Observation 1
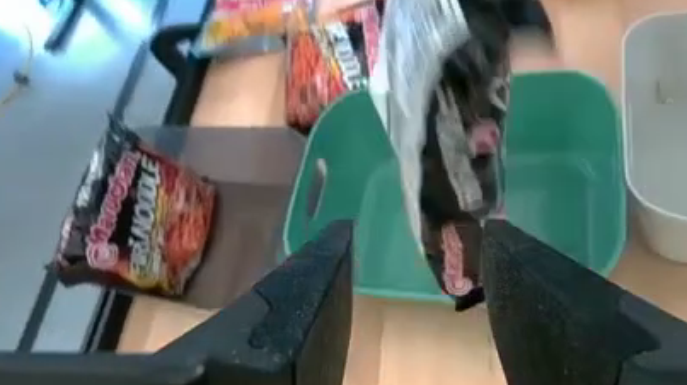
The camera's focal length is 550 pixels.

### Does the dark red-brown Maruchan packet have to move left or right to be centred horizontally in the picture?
Right.

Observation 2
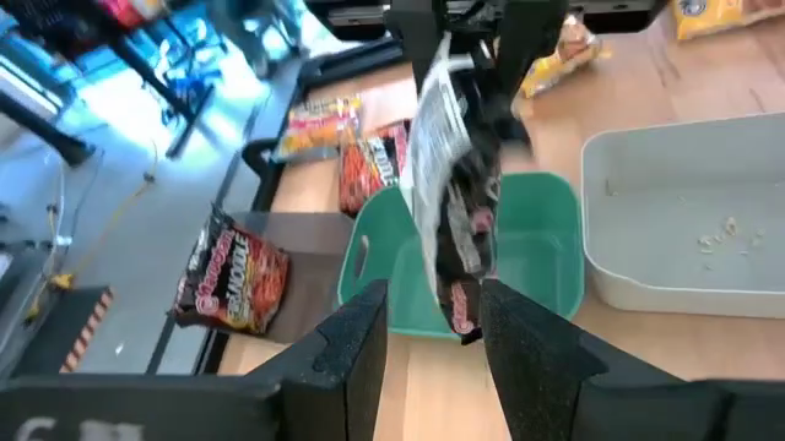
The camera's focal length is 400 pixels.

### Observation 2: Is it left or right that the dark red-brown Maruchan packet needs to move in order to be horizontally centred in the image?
Right.

